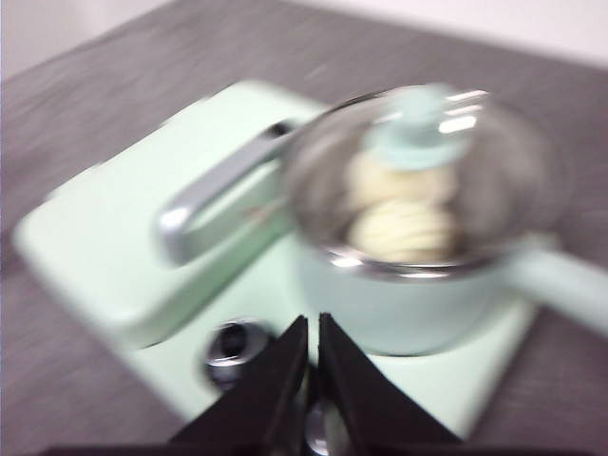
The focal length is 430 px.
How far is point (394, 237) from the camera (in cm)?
25.2
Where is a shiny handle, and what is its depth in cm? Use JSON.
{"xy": [176, 216], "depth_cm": 27.4}
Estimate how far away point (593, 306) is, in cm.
21.7
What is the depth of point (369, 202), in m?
0.291
